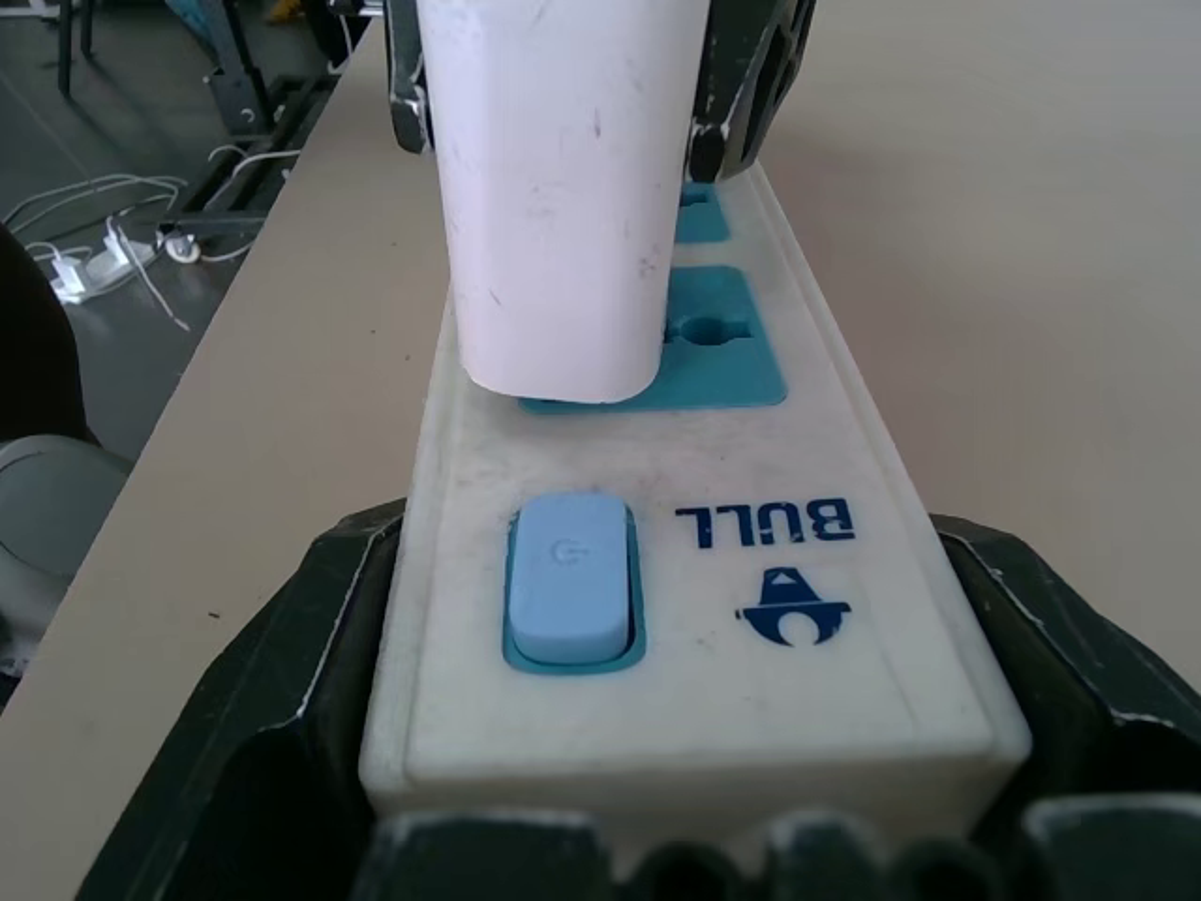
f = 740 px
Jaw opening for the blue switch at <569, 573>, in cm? about 1.1 cm
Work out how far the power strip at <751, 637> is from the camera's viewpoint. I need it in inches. about 2.7 in
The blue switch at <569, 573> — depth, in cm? about 6.7 cm
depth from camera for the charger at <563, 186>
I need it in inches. about 2.6 in
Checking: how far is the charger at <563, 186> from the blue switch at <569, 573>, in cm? about 3.5 cm
